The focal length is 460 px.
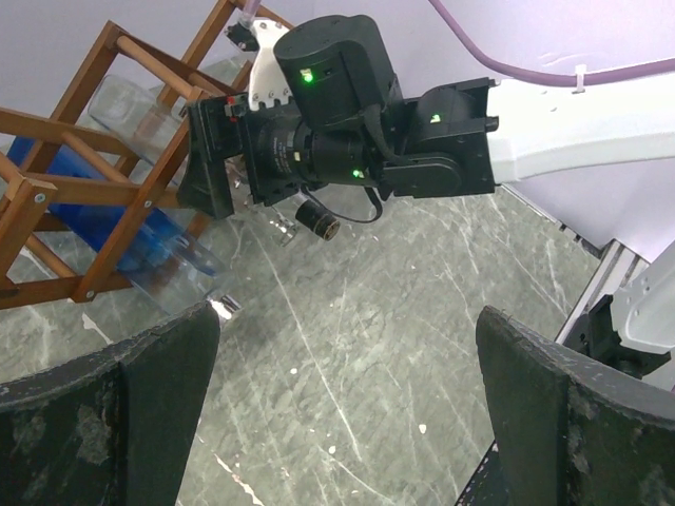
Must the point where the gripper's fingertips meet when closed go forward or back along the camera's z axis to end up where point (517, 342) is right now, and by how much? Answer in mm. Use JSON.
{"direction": "back", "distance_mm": 44}

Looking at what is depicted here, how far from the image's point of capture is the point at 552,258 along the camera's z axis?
0.695m

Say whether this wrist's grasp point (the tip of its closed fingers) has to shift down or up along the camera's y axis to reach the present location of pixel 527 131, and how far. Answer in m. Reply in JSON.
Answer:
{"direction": "up", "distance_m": 0.098}

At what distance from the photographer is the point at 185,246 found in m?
0.477

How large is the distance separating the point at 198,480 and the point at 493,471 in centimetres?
31.2

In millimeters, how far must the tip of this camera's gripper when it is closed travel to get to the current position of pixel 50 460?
91

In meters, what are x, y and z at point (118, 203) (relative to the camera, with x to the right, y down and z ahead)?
(-0.188, -0.042, 0.403)

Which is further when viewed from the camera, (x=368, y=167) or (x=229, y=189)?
(x=229, y=189)

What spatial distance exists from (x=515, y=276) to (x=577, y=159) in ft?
1.289

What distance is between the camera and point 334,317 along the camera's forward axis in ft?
1.858

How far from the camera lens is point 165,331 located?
0.374 ft

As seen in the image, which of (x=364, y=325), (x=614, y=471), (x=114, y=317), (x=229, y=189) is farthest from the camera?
(x=364, y=325)

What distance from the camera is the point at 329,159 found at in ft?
1.144

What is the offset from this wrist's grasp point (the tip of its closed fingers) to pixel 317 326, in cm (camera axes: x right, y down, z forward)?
(-2.6, 7.1, 40.7)

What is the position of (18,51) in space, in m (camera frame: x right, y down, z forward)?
(-0.379, -0.240, 0.562)

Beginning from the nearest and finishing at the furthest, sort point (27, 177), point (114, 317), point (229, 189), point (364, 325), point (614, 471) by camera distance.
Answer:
point (614, 471)
point (27, 177)
point (229, 189)
point (114, 317)
point (364, 325)

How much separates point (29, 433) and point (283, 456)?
0.440 meters

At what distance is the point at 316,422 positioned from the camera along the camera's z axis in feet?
1.618

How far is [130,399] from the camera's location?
0.095 meters

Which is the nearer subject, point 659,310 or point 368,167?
point 368,167

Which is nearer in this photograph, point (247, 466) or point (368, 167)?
point (368, 167)

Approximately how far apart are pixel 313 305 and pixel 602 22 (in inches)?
21.08

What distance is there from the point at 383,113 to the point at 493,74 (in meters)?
0.510

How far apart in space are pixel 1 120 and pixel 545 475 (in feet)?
1.525

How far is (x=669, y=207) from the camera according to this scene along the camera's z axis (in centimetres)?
65.5

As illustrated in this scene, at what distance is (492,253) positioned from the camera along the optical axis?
2.216 feet

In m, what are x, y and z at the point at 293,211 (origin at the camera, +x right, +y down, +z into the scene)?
(-0.060, -0.058, 0.646)
